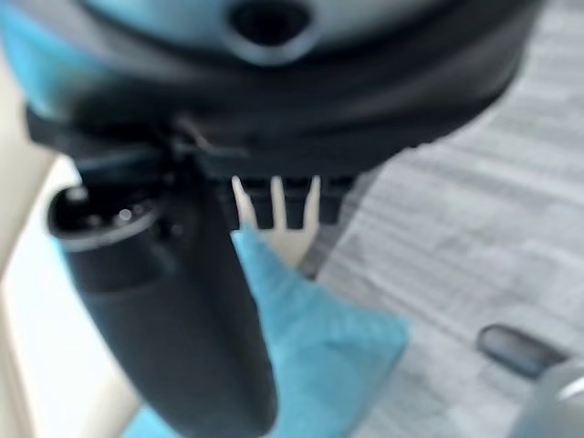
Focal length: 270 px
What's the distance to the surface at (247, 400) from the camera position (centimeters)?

8.0 centimeters

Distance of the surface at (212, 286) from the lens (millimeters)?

64 millimeters

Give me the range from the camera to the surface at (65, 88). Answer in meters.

0.047 meters

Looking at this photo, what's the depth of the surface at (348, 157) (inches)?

2.5 inches

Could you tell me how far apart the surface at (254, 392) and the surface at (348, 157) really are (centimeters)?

7.1 centimeters

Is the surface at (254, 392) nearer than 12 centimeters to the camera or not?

Yep

